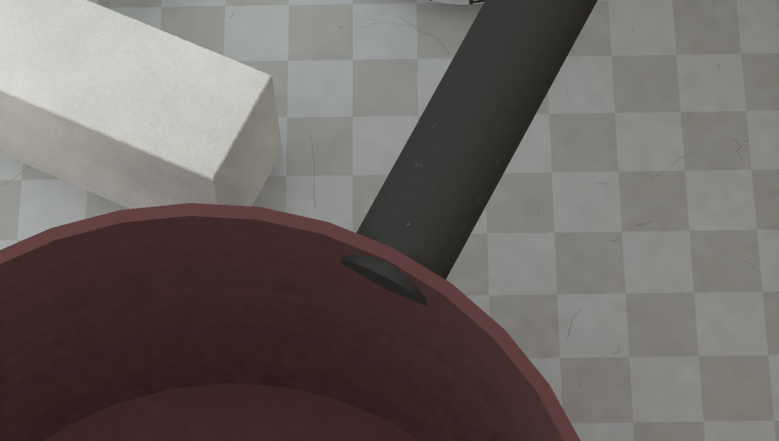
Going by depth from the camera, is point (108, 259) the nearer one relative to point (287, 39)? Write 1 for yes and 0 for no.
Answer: 1
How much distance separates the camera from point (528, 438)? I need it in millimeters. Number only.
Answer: 454
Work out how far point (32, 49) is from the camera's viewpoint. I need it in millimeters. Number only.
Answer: 529
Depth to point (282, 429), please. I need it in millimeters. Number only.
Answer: 524
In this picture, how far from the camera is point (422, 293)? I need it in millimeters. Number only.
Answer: 446
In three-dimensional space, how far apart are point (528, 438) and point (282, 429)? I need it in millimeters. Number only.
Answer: 90
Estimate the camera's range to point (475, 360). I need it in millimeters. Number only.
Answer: 453
